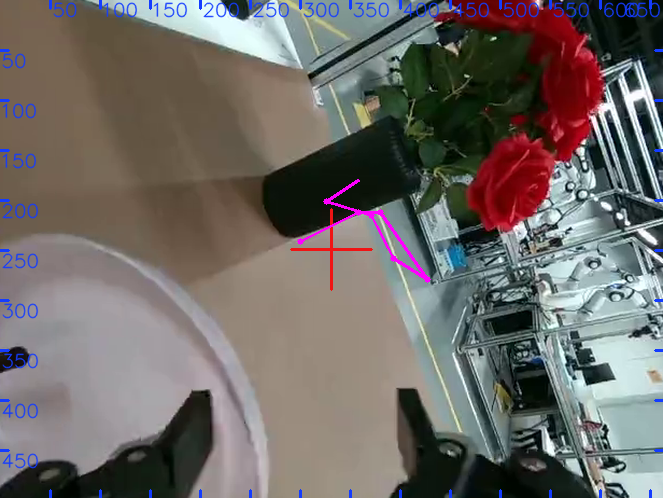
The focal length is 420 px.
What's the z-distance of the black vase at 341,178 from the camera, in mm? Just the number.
497
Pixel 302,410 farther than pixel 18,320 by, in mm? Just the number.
287
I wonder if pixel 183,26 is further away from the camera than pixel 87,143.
Yes.
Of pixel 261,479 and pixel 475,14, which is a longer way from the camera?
pixel 475,14
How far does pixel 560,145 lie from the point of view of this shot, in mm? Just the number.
454
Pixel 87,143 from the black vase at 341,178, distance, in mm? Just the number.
263
